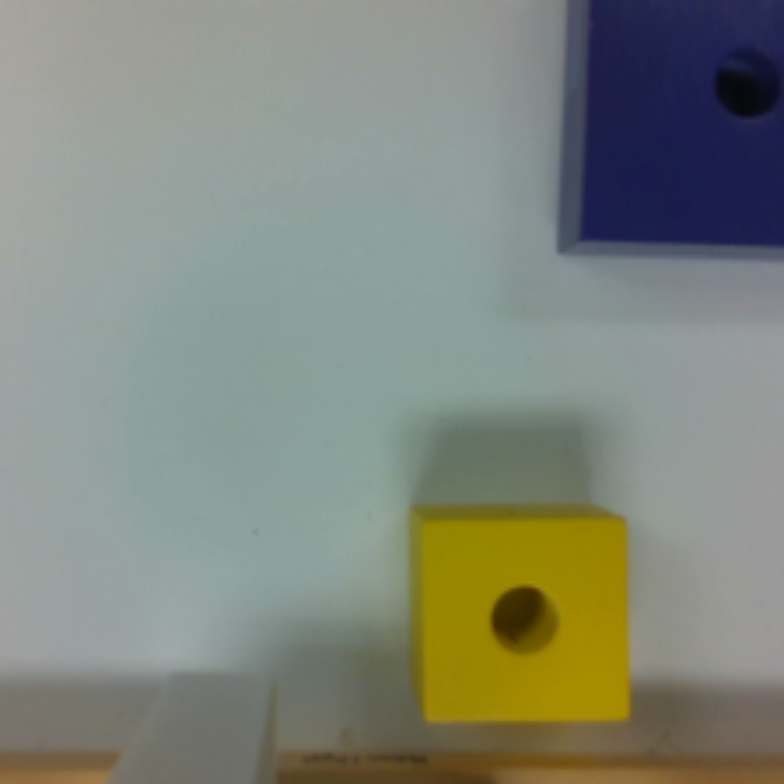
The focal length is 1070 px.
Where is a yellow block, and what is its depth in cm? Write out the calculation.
Location: (523, 586)
Edges: (414, 612), (624, 612)
Apparent size = 624 - 414 = 210 px
Actual size ~ 5.1 cm
Distance = focal length * actual size / apparent size = 1070 * 5.1 / 210 = 26.0 cm
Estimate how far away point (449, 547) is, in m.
0.26
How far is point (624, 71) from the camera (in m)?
0.26
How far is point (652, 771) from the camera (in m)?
0.28
